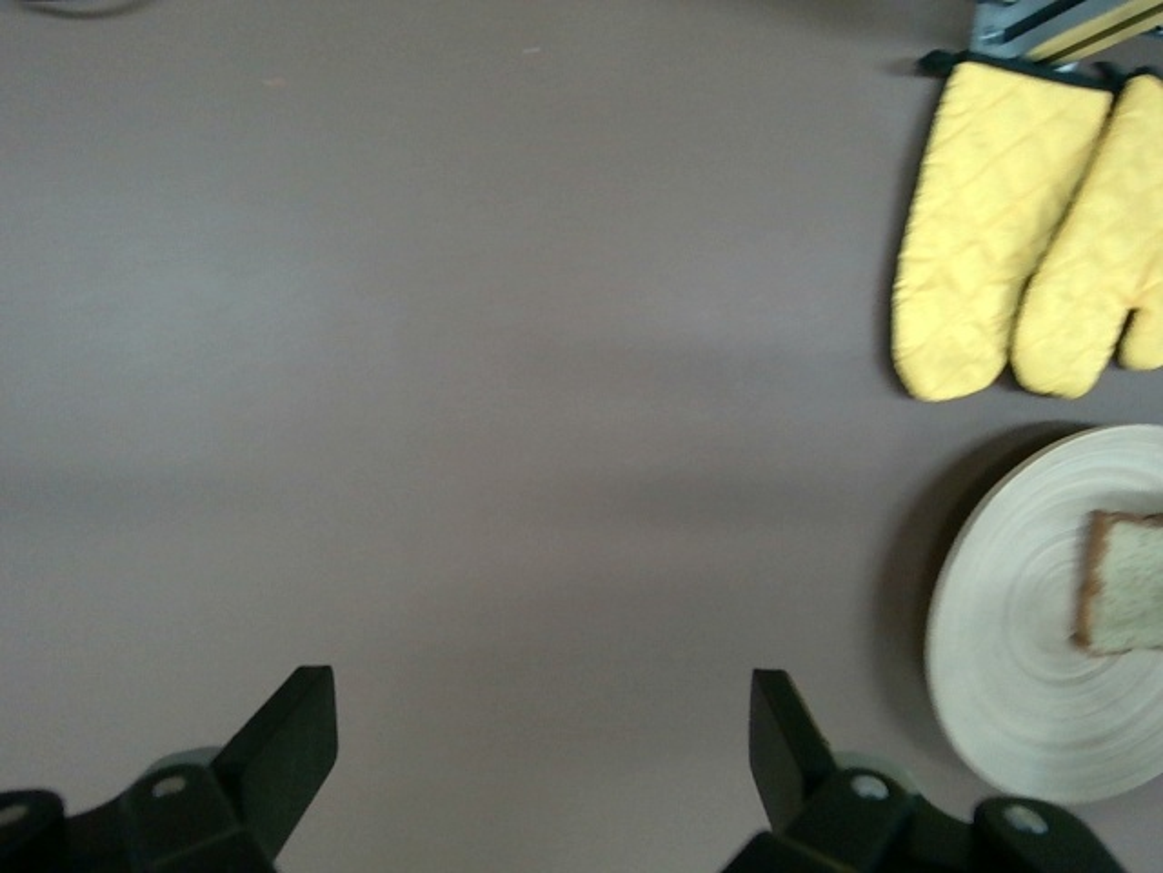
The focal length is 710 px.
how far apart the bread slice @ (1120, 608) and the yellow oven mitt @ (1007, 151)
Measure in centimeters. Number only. 36.1
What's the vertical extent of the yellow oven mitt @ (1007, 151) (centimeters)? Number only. 2.6
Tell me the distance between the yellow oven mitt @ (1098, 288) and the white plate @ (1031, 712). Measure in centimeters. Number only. 33.8
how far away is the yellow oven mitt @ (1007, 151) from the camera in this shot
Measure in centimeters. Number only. 48.2
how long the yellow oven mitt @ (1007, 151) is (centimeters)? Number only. 22.5
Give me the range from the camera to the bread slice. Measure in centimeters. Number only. 54.9
